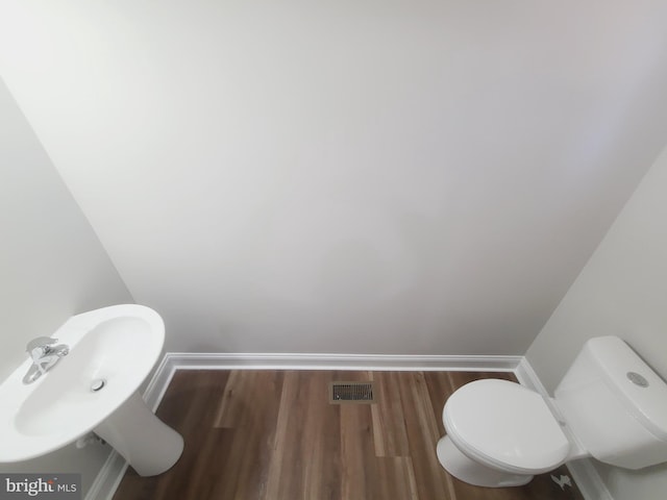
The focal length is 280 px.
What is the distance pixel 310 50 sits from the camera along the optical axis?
2.70 ft

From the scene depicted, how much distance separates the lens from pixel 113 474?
4.05ft

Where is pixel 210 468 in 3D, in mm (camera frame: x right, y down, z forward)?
(-577, 1021, 1293)

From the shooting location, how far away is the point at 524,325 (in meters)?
1.50

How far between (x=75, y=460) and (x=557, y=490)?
203cm

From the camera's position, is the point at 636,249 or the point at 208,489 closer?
the point at 636,249

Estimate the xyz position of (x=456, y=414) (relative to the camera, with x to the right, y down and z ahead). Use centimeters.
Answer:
(49, 65, 109)

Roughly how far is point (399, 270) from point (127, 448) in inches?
52.6

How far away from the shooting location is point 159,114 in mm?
916

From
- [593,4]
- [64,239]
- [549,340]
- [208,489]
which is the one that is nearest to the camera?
[593,4]

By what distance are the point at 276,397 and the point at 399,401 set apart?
691 millimetres

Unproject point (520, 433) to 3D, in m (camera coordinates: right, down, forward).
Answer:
(0.70, 0.69, 1.04)

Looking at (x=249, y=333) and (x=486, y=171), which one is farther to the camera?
(x=249, y=333)

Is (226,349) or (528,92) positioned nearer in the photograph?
(528,92)

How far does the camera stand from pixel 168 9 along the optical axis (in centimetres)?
77

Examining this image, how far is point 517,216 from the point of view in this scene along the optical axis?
3.68 feet

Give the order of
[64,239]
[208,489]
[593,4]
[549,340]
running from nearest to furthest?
[593,4]
[64,239]
[208,489]
[549,340]

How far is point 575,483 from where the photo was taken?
50.3 inches

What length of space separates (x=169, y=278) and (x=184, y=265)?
13 cm

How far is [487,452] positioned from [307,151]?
1257 millimetres

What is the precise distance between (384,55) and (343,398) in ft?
5.24

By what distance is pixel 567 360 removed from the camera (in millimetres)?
1352

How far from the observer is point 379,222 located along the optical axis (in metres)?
1.15
